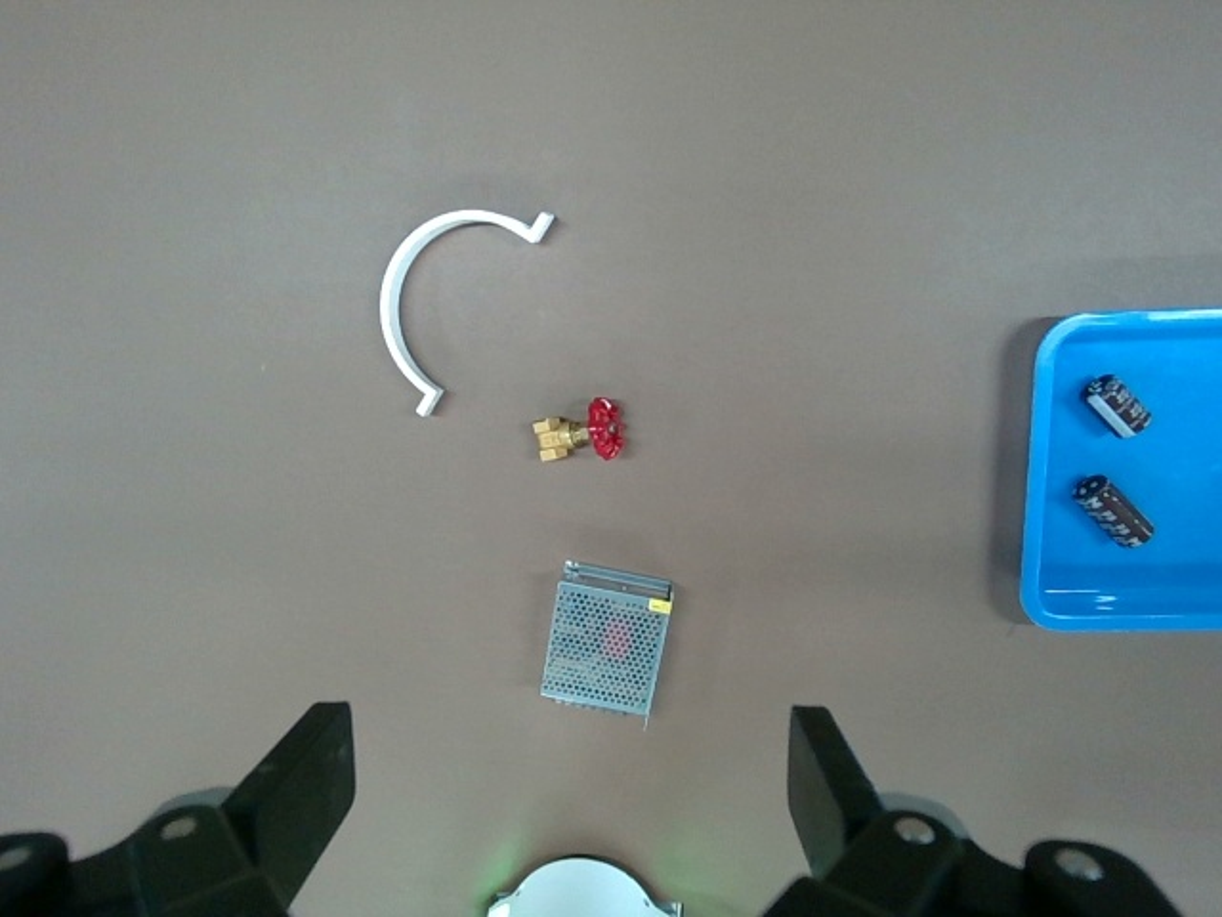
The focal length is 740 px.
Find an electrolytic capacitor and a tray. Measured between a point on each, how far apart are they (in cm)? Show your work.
Electrolytic capacitor: at (1096, 495), depth ≈ 60.0 cm
Tray: at (1083, 583), depth ≈ 64.2 cm
Gap across the image ≈ 8.0 cm
Depth gap = 64.2 - 60.0 = 4.2 cm
Straight-line distance = √(gap across the image² + depth gap²) = √(8.0² + 4.2²) = 9.0 cm
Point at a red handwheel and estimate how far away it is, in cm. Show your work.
Pixel: (604, 425)
Opposite edges: (598, 397), (612, 457)
Span in the image = √((612 - 598)² + (457 - 397)²) = 62 px
Actual span ≈ 5.0 cm
Depth = focal length · actual span / span in the image = 740 · 5.0 / 62 = 59.7 cm
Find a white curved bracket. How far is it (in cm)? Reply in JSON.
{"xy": [396, 272], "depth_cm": 61.4}
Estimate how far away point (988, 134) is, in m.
0.581
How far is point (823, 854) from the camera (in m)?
0.123
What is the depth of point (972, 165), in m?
0.586
